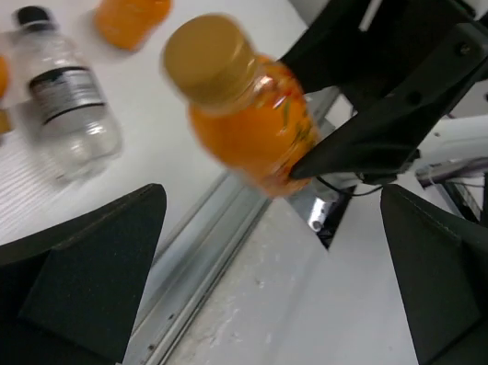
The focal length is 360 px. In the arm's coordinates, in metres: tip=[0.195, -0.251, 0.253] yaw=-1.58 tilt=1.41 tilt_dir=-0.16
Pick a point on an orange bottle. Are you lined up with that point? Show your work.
Orange bottle: at (0, 124)
Spot straight below the gripper: (84, 265)
Error right in the picture ≈ -0.095 m
Error up in the picture ≈ 0.093 m
Picture right, in the arm's axes = (cos(yaw), sin(yaw)) = (cos(-1.58), sin(-1.58)) = (-0.009, -1.000)
Picture up, in the arm's axes = (-sin(yaw), cos(yaw)) = (1.000, -0.009)
Move = error right · picture right + error up · picture up = -0.095 · (-0.009, -1.000) + 0.093 · (1.000, -0.009) = (0.094, 0.094) m
Target = tip + move = (0.195, -0.251) + (0.094, 0.094) = (0.289, -0.157) m
Distance to move = √(0.094² + 0.094²) = 0.133 m
Lined up (within 0.02 m)? 0.133 ≥ 0.02, so no
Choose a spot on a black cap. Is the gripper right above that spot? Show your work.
Black cap: at (32, 17)
Spot straight below the gripper: (84, 265)
Error right in the picture ≈ -0.103 m
Error up in the picture ≈ 0.206 m
Picture right, in the arm's axes = (cos(yaw), sin(yaw)) = (cos(-1.58), sin(-1.58)) = (-0.009, -1.000)
Picture up, in the arm's axes = (-sin(yaw), cos(yaw)) = (1.000, -0.009)
Move = error right · picture right + error up · picture up = -0.103 · (-0.009, -1.000) + 0.206 · (1.000, -0.009) = (0.207, 0.101) m
Target = tip + move = (0.195, -0.251) + (0.207, 0.101) = (0.402, -0.150) m
Distance to move = √(0.207² + 0.101²) = 0.230 m
Lined up (within 0.02 m)? 0.230 ≥ 0.02, so no
